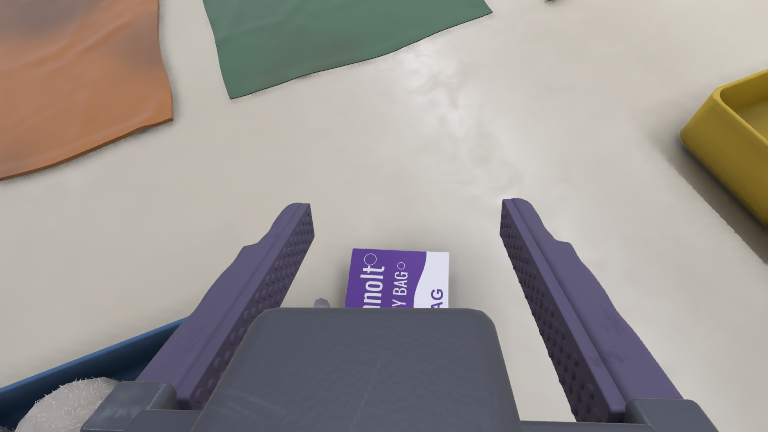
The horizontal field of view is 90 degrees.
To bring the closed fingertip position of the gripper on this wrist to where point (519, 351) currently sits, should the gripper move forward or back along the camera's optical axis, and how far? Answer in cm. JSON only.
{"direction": "forward", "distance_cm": 9.2}

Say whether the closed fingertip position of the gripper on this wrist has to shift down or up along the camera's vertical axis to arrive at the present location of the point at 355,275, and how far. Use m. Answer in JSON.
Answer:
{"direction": "down", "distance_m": 0.040}

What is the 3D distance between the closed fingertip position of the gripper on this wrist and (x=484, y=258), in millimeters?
146

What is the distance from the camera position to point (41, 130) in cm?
40.8

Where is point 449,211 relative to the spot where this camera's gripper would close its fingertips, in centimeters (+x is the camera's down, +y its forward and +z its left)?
(-0.5, 14.9, -4.5)

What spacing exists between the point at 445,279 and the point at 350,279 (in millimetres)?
64

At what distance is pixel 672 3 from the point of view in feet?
1.341

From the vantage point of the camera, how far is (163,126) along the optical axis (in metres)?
0.398

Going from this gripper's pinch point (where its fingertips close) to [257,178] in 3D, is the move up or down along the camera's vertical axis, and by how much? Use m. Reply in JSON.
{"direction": "up", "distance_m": 0.035}

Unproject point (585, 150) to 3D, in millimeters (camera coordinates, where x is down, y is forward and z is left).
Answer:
(-56, 332, -172)

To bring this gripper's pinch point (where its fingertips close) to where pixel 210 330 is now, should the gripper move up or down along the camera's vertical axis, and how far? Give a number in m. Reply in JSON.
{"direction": "down", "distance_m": 0.027}

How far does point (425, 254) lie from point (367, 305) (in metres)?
0.052

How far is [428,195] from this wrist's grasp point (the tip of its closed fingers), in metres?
0.161

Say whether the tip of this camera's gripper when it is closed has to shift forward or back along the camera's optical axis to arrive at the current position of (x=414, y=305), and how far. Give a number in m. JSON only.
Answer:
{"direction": "forward", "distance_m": 0.082}

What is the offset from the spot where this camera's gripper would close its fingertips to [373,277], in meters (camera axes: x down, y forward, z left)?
(0.041, 0.094, 0.016)

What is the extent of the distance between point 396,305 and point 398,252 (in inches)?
1.47

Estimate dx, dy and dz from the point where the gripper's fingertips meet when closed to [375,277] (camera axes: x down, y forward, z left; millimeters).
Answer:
(41, 94, 15)

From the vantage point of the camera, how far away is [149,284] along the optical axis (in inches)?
12.32

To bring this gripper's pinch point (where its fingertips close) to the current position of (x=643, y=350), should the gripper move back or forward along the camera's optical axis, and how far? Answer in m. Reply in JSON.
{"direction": "back", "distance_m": 0.086}

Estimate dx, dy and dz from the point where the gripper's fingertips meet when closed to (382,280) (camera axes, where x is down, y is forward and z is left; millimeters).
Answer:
(42, 92, 10)
